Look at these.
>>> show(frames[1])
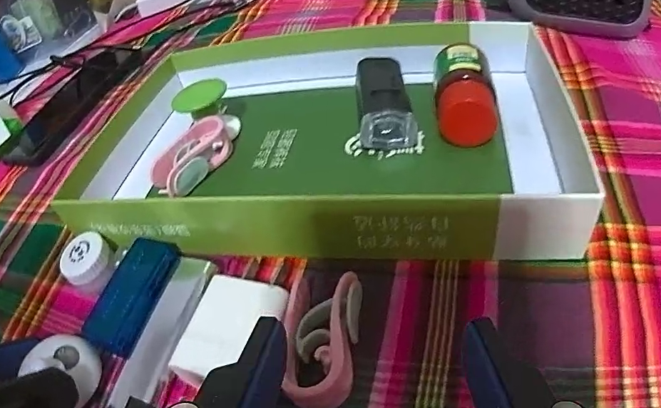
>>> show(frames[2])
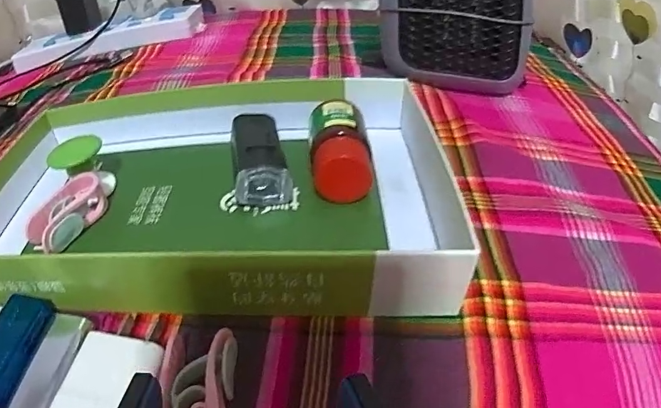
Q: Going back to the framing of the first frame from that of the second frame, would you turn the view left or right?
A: left
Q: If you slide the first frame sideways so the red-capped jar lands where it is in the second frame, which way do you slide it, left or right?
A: left
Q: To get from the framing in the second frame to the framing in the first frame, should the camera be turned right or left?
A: left
